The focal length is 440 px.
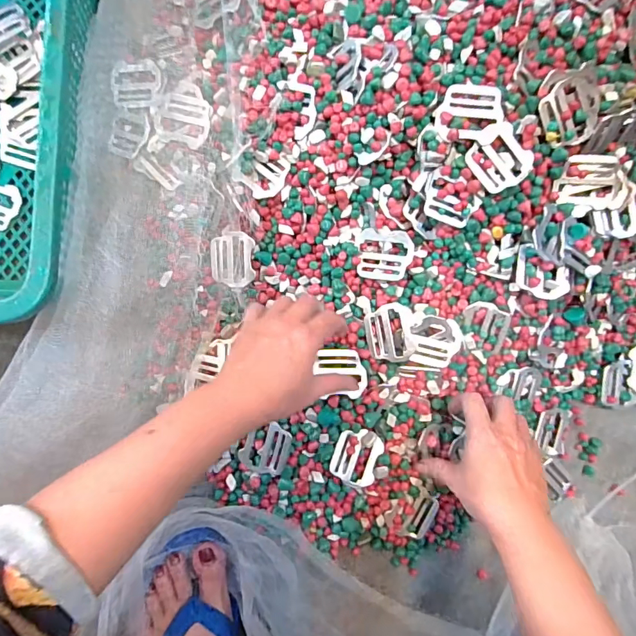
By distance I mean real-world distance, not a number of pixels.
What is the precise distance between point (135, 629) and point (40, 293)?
0.986ft

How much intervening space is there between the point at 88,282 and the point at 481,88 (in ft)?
1.24

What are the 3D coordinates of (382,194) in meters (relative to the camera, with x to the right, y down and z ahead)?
(0.063, -0.121, 0.428)

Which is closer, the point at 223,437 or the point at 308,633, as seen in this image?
the point at 223,437

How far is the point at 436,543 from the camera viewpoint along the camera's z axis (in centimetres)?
48.2

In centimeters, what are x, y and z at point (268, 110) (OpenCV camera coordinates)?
(-4.8, -20.2, 42.5)

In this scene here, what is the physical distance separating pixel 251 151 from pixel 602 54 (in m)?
0.34

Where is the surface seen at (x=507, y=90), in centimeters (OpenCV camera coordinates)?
(17.4, -20.8, 40.0)

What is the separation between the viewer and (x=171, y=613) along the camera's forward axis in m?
0.42

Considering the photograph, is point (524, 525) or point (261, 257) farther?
point (261, 257)

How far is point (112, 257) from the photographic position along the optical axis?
1.184 ft

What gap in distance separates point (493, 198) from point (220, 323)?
0.983 feet

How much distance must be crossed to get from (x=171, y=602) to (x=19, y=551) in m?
0.24

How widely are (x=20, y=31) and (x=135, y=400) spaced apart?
40.8 centimetres

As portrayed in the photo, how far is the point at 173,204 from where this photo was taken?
465 mm

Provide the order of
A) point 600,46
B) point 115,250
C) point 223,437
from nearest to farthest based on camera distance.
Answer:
point 223,437 < point 115,250 < point 600,46

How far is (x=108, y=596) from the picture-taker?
37.9cm

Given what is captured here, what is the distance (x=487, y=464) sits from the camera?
14.40 inches

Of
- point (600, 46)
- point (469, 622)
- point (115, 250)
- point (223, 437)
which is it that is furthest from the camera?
point (469, 622)

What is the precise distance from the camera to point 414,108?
1.278 feet

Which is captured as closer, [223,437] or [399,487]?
[223,437]

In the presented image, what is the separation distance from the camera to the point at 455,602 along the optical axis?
0.49m

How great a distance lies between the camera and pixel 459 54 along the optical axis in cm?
40.1
